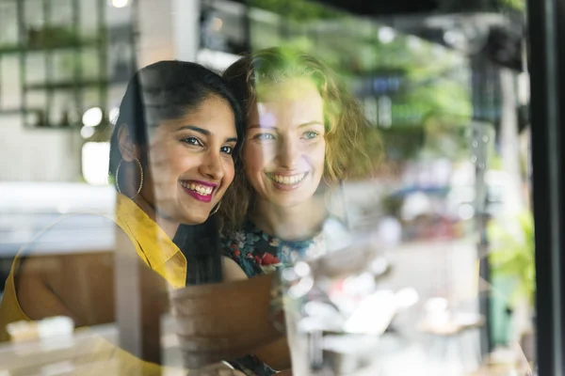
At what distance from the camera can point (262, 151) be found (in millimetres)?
1230

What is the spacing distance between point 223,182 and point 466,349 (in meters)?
2.13

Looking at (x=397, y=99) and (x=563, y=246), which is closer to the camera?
(x=563, y=246)

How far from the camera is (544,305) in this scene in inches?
50.9

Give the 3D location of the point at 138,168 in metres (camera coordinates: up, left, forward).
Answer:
(0.03, 0.24, 1.19)

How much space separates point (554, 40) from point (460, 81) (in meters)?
2.98

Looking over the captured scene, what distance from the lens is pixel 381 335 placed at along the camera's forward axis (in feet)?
10.1

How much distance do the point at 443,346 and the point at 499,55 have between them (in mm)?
1443

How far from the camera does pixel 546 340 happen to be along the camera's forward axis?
1.29 m

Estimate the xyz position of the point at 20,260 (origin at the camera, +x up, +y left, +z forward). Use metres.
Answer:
(-0.13, 0.48, 1.29)

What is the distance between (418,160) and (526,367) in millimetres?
2504

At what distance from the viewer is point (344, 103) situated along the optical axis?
53.6 inches

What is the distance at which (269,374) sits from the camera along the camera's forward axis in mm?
1272

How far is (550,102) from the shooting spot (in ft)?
4.16

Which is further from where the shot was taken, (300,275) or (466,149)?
(466,149)

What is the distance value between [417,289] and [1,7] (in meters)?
2.44

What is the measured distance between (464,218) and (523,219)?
215cm

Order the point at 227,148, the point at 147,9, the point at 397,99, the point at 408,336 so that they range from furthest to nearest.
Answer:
the point at 397,99 > the point at 408,336 > the point at 147,9 > the point at 227,148

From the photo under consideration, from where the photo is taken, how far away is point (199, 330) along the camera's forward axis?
1.21 meters

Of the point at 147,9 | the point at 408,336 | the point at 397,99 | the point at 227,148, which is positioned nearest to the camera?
the point at 227,148

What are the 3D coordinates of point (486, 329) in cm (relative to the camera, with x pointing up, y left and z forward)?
(-58, -84, 286)

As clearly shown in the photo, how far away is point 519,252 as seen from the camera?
1.98m

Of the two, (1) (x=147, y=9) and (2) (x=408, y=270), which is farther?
(2) (x=408, y=270)
